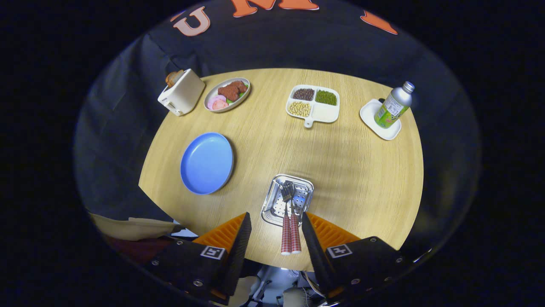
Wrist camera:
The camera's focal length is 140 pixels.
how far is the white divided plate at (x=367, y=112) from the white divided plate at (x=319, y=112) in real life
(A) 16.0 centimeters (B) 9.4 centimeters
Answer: A
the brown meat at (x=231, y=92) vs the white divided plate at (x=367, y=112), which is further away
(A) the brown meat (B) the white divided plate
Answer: A
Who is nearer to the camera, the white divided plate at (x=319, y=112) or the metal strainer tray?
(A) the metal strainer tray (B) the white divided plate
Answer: A
